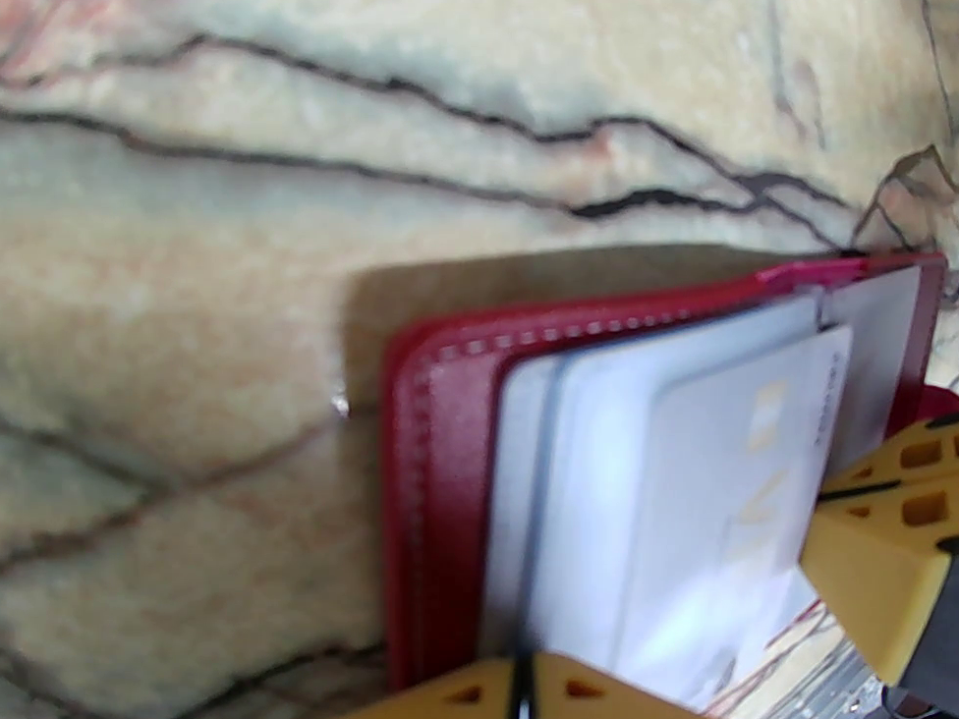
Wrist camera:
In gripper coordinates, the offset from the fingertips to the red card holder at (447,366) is 0.1 inches left, 2.0 inches up and 0.1 inches back.
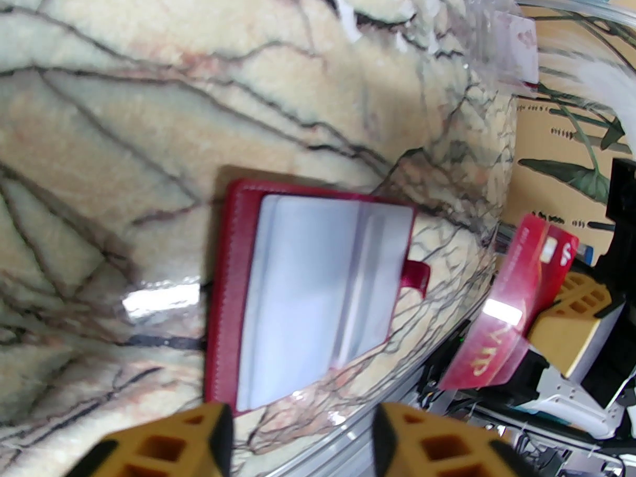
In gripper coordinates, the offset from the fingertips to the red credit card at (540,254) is 4.2 inches right, 0.9 inches up and 1.6 inches forward.
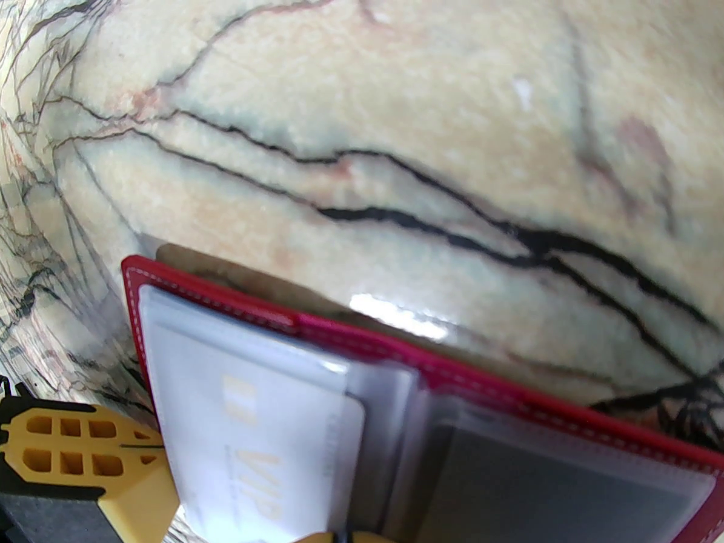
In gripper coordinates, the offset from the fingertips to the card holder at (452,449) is 0.6 inches right, 1.3 inches up and 0.4 inches back.
